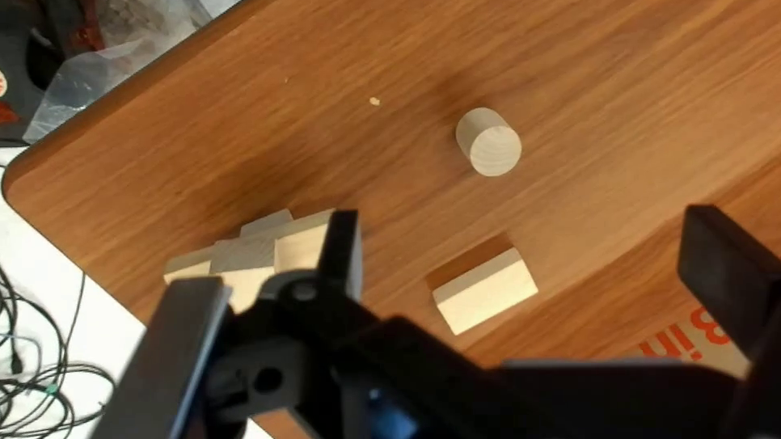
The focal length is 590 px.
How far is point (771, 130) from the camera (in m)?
0.373
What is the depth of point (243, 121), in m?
0.311
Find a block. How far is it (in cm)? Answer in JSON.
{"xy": [492, 286], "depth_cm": 36.6}
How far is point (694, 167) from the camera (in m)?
0.374
